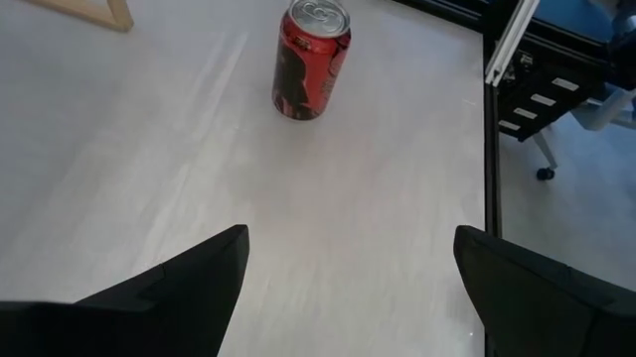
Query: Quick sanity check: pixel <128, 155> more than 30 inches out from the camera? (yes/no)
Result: no
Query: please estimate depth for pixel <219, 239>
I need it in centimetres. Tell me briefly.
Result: The z-distance from the camera to pixel <219, 239> is 9.1 centimetres.
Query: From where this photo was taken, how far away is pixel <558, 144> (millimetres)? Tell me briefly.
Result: The range from the camera to pixel <558, 144> is 1742 millimetres.
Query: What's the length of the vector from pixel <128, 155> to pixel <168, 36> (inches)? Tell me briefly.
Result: The direct distance between pixel <128, 155> and pixel <168, 36> works out to 6.5 inches.
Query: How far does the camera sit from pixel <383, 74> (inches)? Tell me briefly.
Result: The range from the camera to pixel <383, 74> is 17.3 inches.
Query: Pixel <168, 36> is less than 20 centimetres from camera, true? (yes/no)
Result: no
